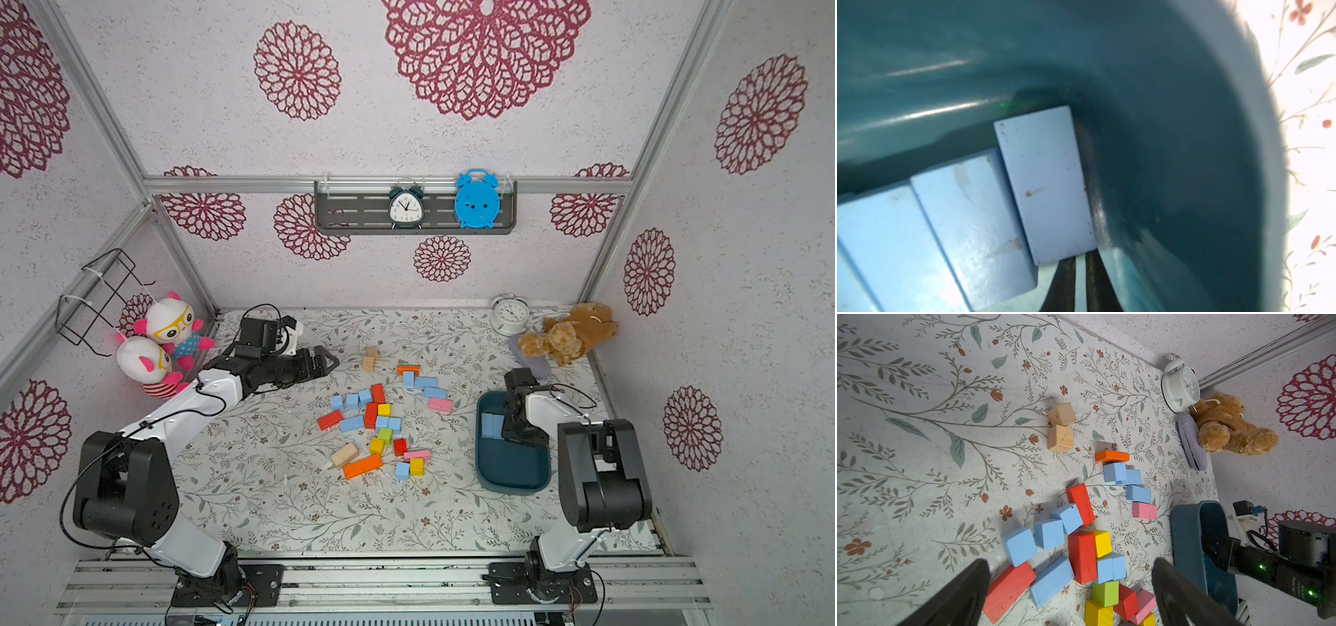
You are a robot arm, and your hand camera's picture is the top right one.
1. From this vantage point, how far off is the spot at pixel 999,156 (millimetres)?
70 mm
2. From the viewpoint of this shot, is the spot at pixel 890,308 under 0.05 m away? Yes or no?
no
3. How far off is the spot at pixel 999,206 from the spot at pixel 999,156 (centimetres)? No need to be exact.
2 cm
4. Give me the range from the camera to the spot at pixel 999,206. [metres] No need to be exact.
0.07 m
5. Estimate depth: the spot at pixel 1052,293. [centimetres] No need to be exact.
7 cm
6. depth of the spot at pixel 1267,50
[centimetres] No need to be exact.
10 cm
